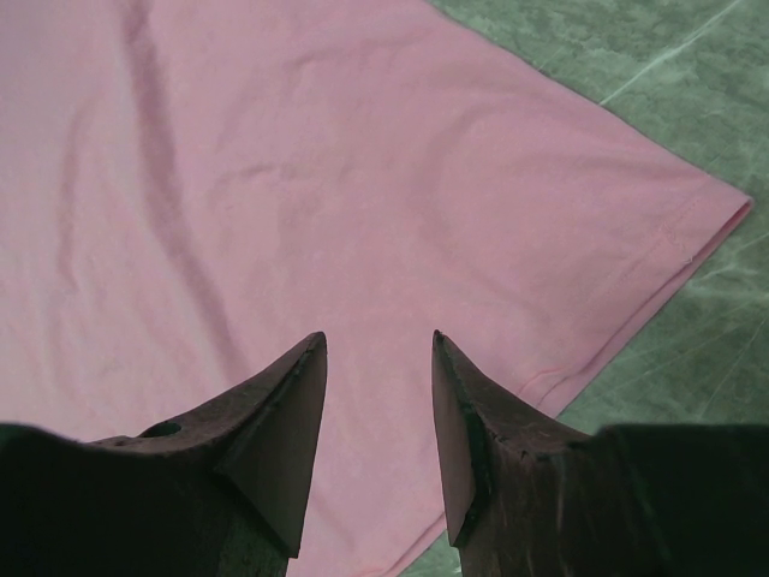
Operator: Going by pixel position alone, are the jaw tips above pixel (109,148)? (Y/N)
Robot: N.
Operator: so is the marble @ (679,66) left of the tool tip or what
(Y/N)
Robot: N
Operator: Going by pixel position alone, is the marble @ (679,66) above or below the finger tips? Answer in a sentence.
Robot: The marble @ (679,66) appears above the finger tips in the photo.
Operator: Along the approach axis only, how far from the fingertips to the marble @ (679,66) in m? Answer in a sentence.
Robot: I'd say 0.13 meters.
